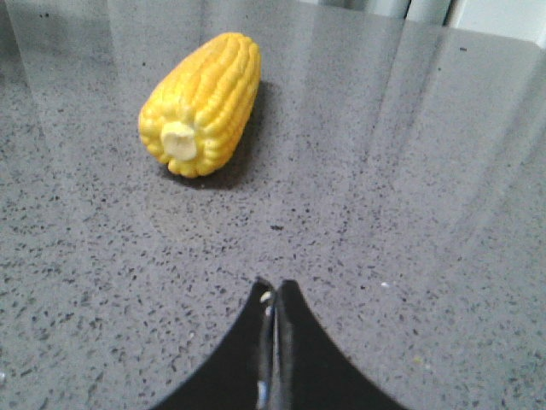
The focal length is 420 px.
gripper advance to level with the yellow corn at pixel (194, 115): 10.3 centimeters
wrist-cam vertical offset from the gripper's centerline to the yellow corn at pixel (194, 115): up 3.7 centimeters
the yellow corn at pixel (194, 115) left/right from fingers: left 3.9 centimeters
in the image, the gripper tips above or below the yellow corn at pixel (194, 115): below
